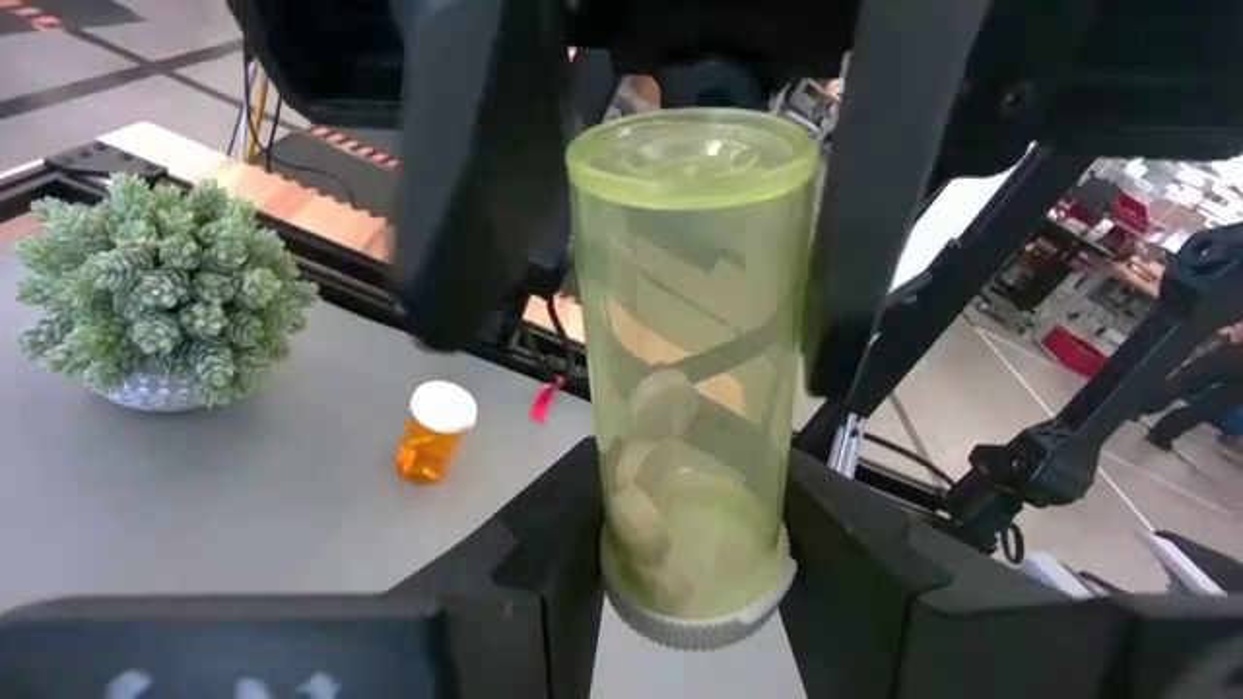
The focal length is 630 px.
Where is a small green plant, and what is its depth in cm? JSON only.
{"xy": [167, 292], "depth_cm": 33.0}
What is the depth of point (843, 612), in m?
0.07
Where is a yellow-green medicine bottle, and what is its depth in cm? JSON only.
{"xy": [692, 350], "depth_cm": 6.5}
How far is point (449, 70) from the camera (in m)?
0.07
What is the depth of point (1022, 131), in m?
0.10
